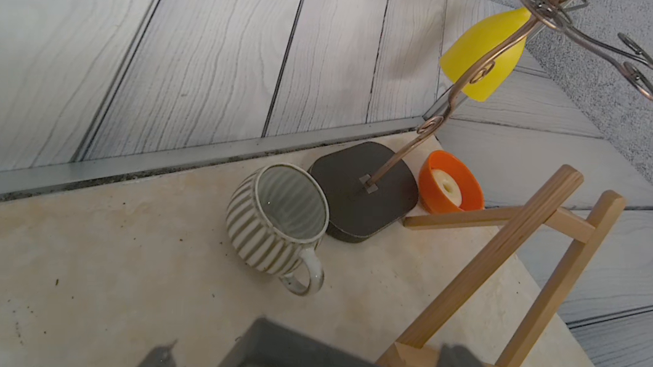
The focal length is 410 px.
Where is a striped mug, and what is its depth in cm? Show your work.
Pixel: (271, 226)
Edges: (225, 223), (325, 232)
Size in pixels = sqrt((325 - 225)**2 + (232 - 223)**2) = 100 px
True size ~ 9.8 cm
Depth = focal length * true size / size in pixels = 410 * 9.8 / 100 = 40.2 cm
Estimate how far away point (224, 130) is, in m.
0.500
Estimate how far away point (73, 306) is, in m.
0.325
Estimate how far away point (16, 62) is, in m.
0.293
